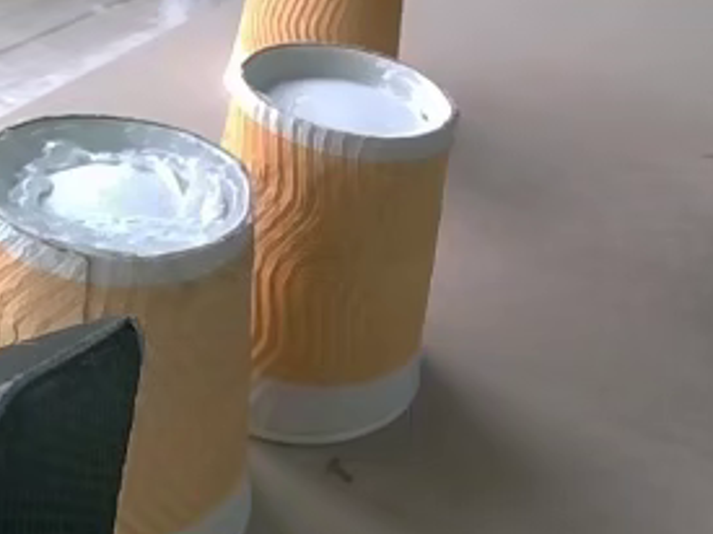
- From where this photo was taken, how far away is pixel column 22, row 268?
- 18.0 cm
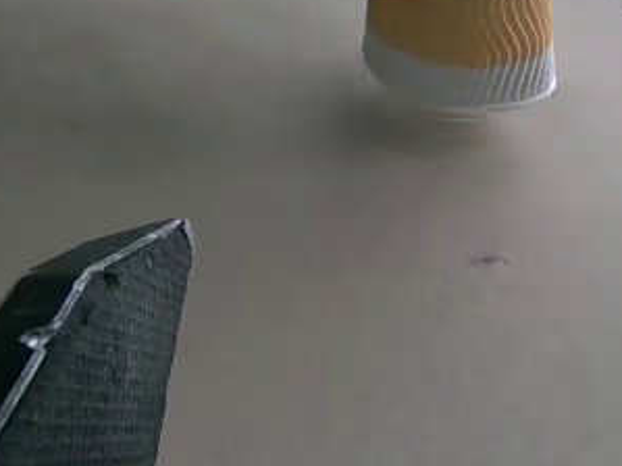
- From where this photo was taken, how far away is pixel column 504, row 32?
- 28.4 cm
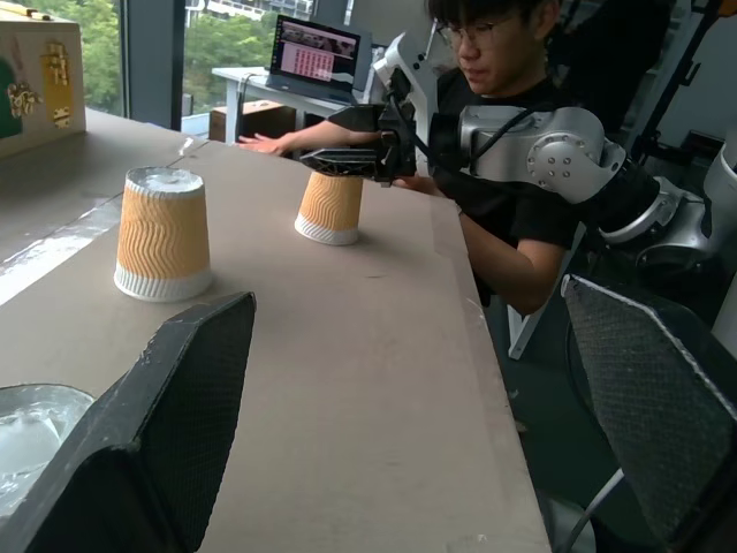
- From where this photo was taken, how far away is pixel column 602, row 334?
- 8.5 cm
